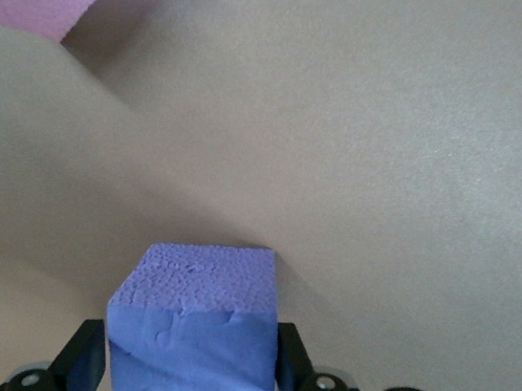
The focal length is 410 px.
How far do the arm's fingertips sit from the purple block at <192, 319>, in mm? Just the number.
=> 39
